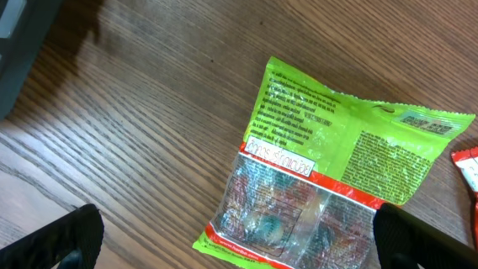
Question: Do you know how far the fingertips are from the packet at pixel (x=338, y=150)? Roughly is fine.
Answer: 12 cm

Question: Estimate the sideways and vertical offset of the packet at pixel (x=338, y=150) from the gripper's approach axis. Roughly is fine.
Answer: right 7 cm and down 3 cm

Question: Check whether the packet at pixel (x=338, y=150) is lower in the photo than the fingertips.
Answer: no

